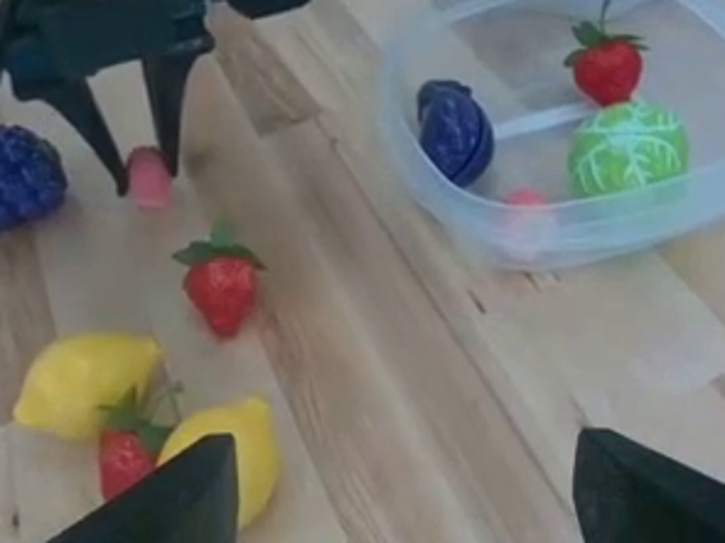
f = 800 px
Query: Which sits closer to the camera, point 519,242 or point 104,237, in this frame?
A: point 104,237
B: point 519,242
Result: B
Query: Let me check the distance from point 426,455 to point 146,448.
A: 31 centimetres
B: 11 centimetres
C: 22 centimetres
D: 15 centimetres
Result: B
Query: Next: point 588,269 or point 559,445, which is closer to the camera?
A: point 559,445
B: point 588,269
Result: A
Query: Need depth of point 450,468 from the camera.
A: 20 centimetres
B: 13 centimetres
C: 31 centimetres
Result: C
